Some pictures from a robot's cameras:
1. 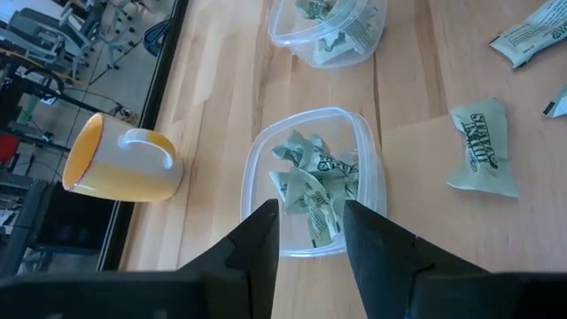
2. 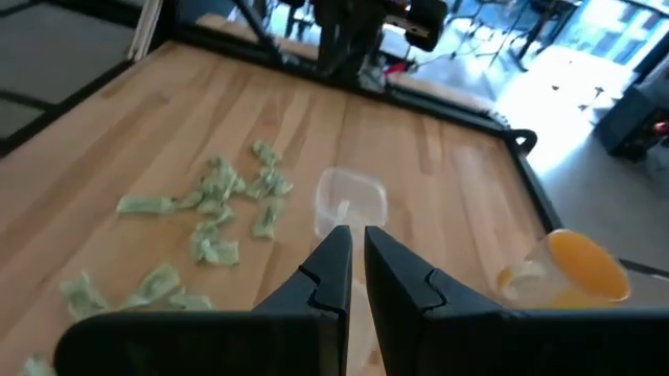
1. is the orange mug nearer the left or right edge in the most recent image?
Right
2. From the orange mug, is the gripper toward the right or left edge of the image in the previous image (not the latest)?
Right
